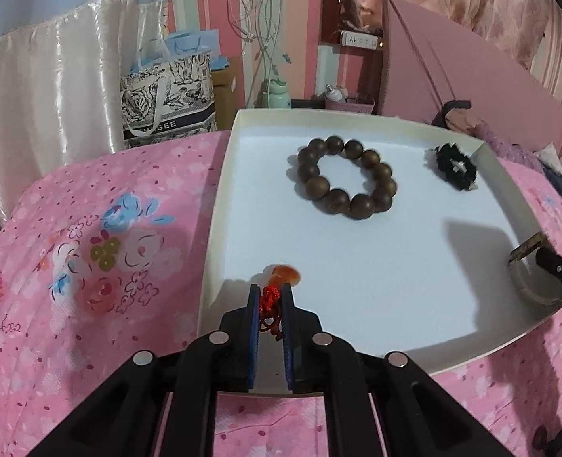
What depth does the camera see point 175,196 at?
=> It's roughly 191 mm from the lens.
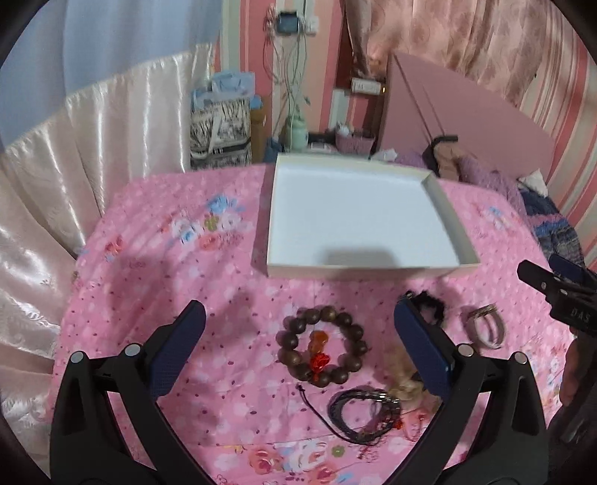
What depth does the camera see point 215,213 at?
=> It's roughly 332 mm from the lens.
